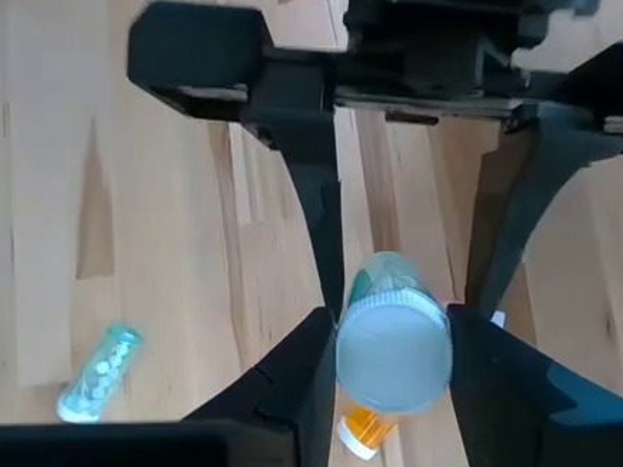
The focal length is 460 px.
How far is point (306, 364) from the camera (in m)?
0.075
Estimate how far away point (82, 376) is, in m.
0.300
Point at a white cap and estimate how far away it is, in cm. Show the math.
Position in the image: (392, 333)
Opposite edges: (395, 290), (395, 413)
Size in pixels = 413 − 290 = 123 px
Real size ≈ 2.6 cm
Distance from the camera = focal length × real size ÷ size in pixels = 460 × 2.6 ÷ 123 = 9.7 cm
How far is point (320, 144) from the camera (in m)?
0.151
